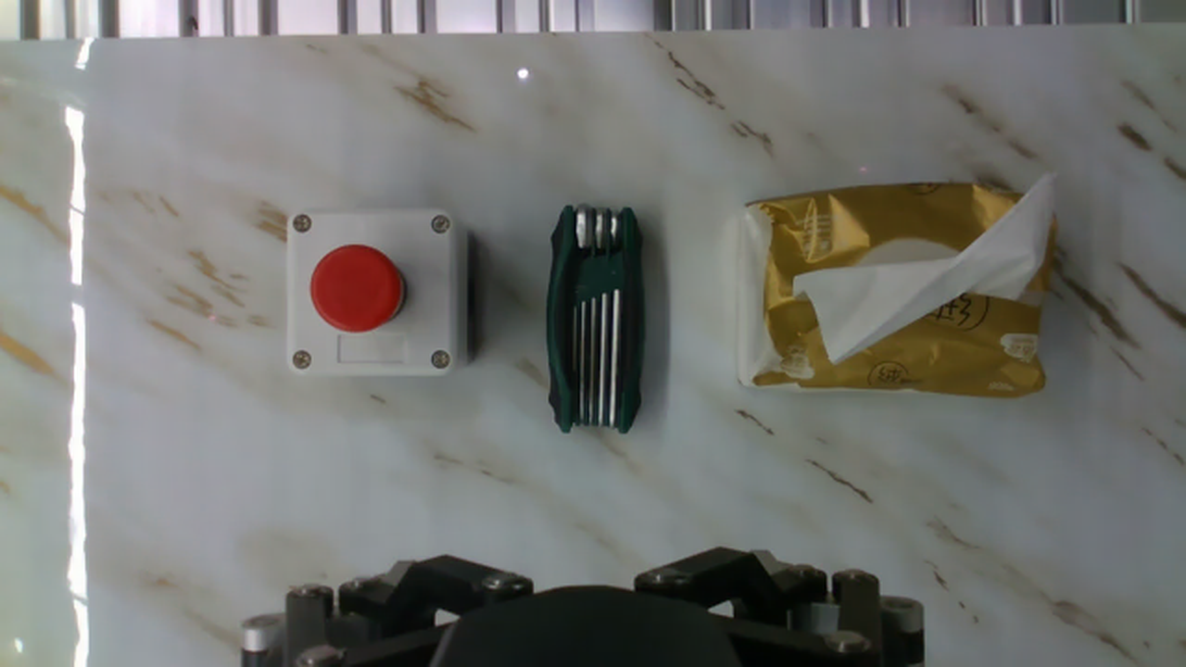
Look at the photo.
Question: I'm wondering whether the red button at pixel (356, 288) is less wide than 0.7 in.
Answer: no

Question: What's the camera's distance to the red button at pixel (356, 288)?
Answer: 32.2 cm

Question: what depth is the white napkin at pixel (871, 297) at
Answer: 34.9 cm

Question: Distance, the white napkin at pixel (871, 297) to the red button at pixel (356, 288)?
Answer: 20.9 cm

